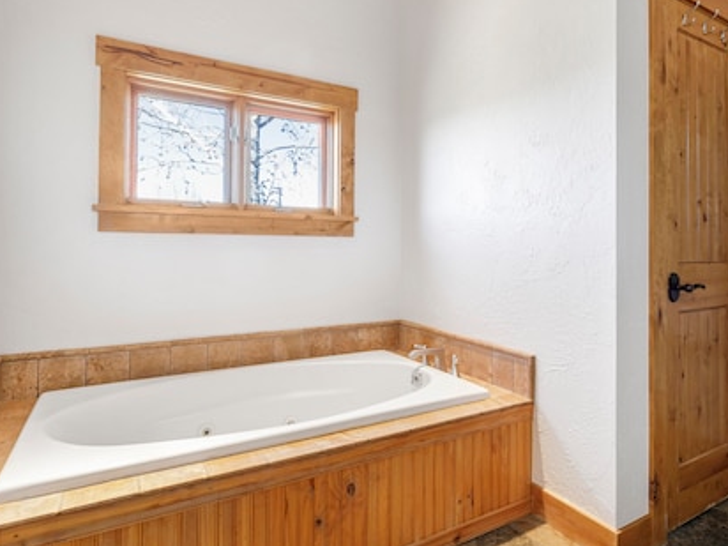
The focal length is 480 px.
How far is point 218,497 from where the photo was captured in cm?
147

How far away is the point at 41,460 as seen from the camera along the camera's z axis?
153 centimetres

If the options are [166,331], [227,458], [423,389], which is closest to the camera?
[227,458]

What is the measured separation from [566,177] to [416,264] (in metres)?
1.20

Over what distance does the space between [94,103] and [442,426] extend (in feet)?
6.60

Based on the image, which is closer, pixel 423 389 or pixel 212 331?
pixel 423 389

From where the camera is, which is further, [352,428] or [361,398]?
[361,398]

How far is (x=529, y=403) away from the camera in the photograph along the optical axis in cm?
195

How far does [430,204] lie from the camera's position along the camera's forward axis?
2.66 m

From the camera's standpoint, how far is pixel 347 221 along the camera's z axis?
278 cm

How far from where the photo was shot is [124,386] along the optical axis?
7.40 ft

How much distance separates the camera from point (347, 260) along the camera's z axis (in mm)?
2825

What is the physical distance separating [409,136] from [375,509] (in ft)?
6.58

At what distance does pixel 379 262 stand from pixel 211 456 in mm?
1587

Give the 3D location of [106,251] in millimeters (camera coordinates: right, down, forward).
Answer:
(-1113, -105, 2319)

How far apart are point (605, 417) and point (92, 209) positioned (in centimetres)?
225

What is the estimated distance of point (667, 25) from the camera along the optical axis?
1.66m

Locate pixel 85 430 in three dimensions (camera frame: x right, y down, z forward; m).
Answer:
(-1.04, 0.59, 2.06)

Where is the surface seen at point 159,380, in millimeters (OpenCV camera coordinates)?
(-872, 464, 2311)

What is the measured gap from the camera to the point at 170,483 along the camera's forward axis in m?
1.43

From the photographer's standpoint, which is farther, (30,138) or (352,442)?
(30,138)

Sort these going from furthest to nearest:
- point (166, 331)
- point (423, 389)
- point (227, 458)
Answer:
1. point (166, 331)
2. point (423, 389)
3. point (227, 458)

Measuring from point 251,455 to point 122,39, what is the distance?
190 cm
